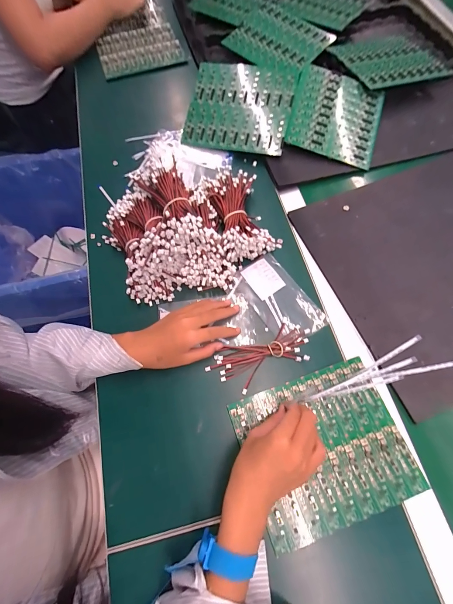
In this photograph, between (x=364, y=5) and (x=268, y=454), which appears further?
(x=364, y=5)

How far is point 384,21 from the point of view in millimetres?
637

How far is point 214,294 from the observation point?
16.70 inches

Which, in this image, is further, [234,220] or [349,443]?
[234,220]

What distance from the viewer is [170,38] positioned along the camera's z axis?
64.5cm

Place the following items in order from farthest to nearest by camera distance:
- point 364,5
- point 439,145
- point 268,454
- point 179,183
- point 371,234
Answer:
point 364,5 > point 439,145 > point 371,234 > point 179,183 > point 268,454

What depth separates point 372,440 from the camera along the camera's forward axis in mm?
337

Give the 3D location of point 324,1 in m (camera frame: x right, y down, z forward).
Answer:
(0.232, -0.718, 0.636)

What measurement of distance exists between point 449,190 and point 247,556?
0.623 metres

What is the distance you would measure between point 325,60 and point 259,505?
782mm

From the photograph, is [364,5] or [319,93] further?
[364,5]

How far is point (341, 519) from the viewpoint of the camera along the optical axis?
1.012ft

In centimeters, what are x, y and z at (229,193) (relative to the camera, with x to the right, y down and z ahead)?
(0.5, -18.0, 44.1)

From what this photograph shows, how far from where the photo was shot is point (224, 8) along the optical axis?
0.672 metres

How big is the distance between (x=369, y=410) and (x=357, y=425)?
0.026m

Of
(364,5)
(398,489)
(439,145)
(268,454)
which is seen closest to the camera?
(268,454)

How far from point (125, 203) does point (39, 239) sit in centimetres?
62.6

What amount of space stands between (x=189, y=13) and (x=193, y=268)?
68.7cm

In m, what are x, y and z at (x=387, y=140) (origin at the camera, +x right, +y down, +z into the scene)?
(0.310, -0.313, 0.518)

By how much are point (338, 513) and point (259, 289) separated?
296 mm

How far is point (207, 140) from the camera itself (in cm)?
51.2

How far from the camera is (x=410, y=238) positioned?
0.448 m

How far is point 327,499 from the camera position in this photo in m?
0.317
